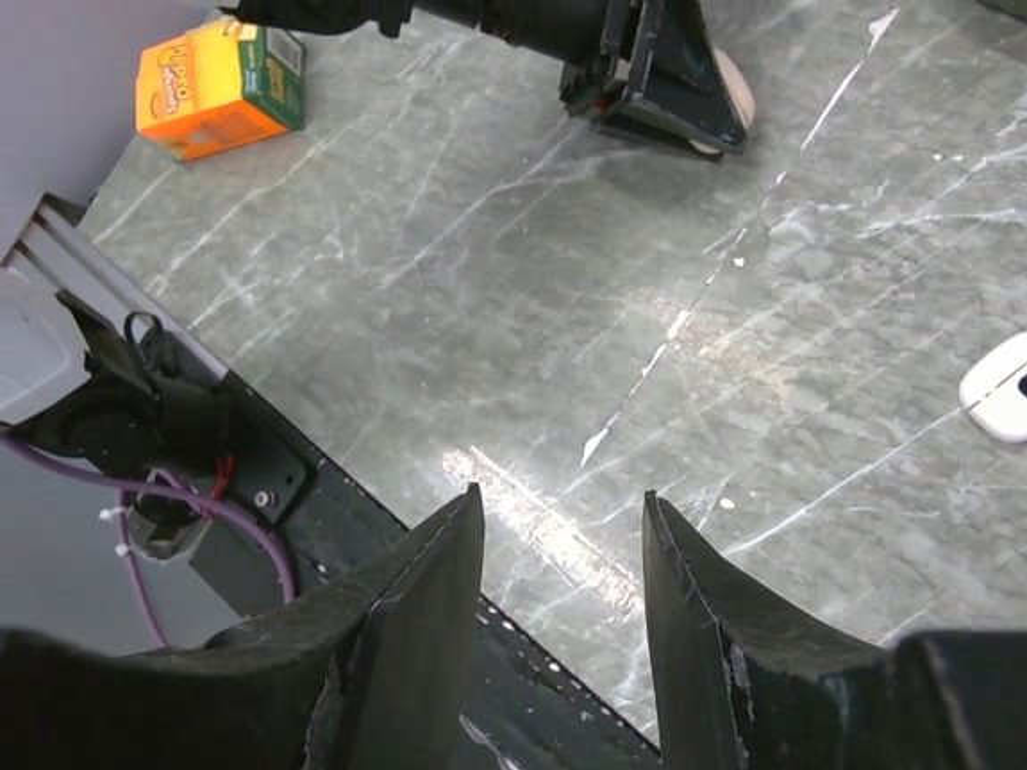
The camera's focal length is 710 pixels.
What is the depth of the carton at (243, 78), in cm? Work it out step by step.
Real span: about 13.2 cm
Endpoints: (137, 110), (304, 60)
Span in the image = sqrt((304 - 137)^2 + (110 - 60)^2) = 174 px
Depth = focal length * real span / span in the image = 710 * 13.2 / 174 = 53.9 cm
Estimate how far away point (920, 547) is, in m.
0.363
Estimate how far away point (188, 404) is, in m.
0.468
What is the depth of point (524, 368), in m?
0.450
